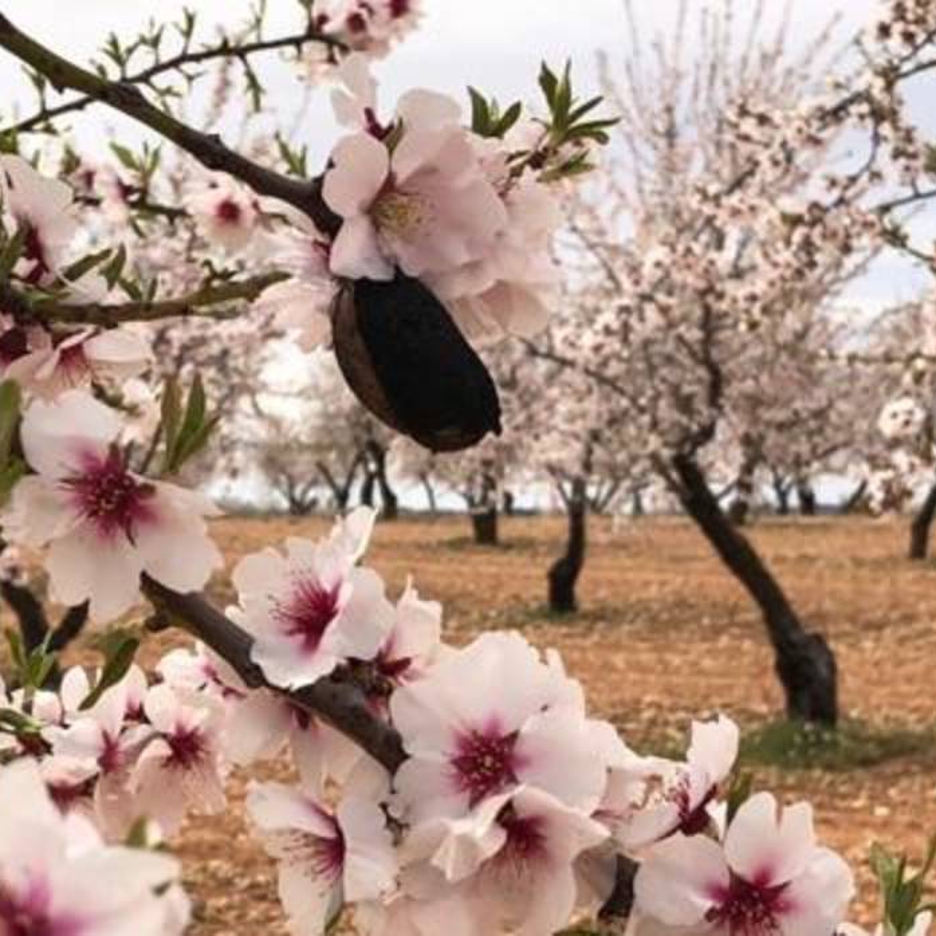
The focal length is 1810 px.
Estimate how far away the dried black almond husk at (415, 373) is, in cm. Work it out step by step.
Edges: (350, 279), (468, 449)
True span ~ 4.0 cm
Apparent span = sqrt((468 - 350)**2 + (449 - 279)**2) = 207 px
Distance from the camera = focal length * true span / apparent span = 1810 * 4.0 / 207 = 35.0 cm
